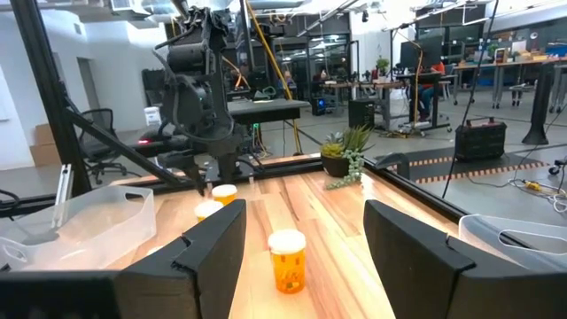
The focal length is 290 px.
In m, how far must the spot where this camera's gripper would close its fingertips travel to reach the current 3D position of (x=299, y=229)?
0.40

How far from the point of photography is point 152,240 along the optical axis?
0.51 m

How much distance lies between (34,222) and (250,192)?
0.40 meters

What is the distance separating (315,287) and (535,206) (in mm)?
2581

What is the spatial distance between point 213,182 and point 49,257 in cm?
37.6

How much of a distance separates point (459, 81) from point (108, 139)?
18.528ft

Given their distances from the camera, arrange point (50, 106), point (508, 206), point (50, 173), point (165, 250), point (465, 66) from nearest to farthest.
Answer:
1. point (165, 250)
2. point (50, 106)
3. point (508, 206)
4. point (50, 173)
5. point (465, 66)

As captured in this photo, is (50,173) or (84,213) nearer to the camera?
(84,213)

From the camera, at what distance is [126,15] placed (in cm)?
451.1

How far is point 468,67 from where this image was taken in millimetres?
4493

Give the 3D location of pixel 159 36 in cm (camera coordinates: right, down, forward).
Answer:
(-201.4, -203.7, 467.2)

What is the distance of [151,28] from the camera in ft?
15.27

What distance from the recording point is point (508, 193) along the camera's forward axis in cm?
236.4

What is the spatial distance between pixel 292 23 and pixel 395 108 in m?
2.18

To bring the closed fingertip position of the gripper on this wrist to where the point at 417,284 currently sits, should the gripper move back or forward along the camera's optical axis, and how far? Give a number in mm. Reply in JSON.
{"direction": "back", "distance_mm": 36}

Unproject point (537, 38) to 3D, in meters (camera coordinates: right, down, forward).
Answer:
(3.742, -1.787, 4.147)

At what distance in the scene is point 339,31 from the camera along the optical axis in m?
4.80

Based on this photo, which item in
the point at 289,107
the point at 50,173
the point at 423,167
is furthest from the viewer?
the point at 50,173

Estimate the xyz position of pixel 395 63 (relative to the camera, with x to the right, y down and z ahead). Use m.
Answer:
(1.865, -1.592, 4.656)

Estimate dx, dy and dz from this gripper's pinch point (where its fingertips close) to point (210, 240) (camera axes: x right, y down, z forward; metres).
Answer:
(-0.028, 0.001, -0.039)

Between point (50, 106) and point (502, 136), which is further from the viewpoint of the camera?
point (502, 136)

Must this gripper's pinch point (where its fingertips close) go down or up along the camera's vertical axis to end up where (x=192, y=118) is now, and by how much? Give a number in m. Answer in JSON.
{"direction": "up", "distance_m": 0.090}

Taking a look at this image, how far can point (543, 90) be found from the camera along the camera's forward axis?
3321 mm

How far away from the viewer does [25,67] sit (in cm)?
389.4

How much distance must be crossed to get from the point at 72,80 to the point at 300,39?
3694 millimetres

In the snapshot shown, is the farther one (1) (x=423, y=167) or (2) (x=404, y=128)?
(2) (x=404, y=128)

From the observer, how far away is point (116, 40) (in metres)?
4.62
